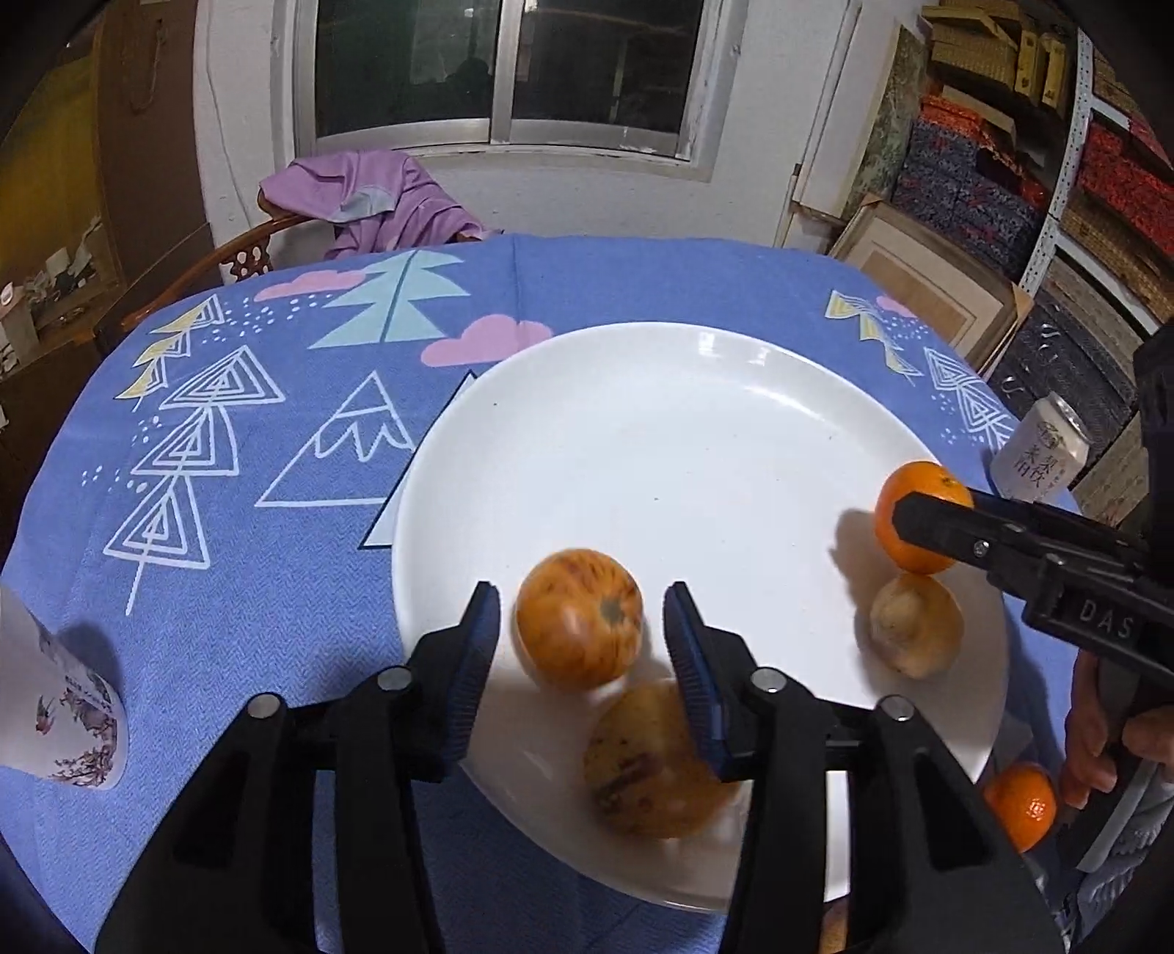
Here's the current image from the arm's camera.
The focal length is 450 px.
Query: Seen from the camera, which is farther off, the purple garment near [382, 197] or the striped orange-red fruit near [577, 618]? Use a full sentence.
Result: Between the purple garment near [382, 197] and the striped orange-red fruit near [577, 618], the object deeper in the scene is the purple garment.
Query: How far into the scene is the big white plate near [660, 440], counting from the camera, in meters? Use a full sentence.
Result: Looking through the camera, the big white plate near [660, 440] is about 0.208 meters away.
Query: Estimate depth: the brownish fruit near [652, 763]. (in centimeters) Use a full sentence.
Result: The camera is separated from the brownish fruit near [652, 763] by 8.6 centimeters.
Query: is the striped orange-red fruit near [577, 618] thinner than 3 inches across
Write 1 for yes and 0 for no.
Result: 1
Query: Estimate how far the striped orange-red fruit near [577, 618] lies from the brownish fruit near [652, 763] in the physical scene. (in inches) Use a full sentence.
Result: The brownish fruit near [652, 763] and the striped orange-red fruit near [577, 618] sit about 1.6 inches from each other.
